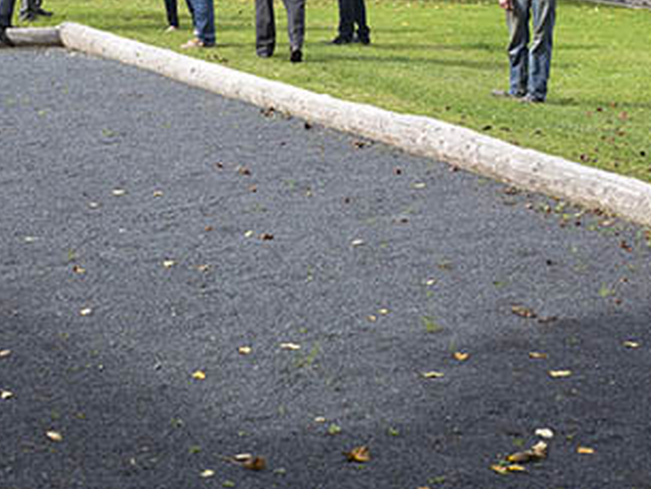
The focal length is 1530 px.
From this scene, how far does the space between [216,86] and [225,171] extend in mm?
3583

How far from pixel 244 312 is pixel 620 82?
8866mm

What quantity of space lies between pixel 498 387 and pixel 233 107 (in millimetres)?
7306

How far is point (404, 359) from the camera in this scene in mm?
6375

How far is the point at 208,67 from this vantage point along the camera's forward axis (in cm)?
1410

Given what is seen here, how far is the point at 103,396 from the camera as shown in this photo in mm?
5878

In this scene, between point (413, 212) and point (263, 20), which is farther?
point (263, 20)

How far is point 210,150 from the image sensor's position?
36.2 ft

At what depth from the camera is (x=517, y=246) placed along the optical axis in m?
8.32

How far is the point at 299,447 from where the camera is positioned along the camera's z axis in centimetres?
539

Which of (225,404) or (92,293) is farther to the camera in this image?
(92,293)

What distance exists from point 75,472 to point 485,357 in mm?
2003

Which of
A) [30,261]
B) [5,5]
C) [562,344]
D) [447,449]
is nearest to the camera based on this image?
[447,449]

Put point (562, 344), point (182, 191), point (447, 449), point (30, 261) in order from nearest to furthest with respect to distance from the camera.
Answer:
point (447, 449), point (562, 344), point (30, 261), point (182, 191)

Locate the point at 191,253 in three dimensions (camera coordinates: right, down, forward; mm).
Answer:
(-710, 45, 8091)

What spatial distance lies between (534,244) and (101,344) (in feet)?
9.27

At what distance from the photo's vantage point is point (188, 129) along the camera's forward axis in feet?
39.0

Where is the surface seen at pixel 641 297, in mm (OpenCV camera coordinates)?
(1484, 250, 7343)

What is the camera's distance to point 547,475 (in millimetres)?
5185

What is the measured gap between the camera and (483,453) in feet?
17.6

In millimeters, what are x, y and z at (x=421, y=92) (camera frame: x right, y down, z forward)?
(848, -1341, 13632)

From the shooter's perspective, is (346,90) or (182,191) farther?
(346,90)

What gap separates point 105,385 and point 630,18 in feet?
59.6
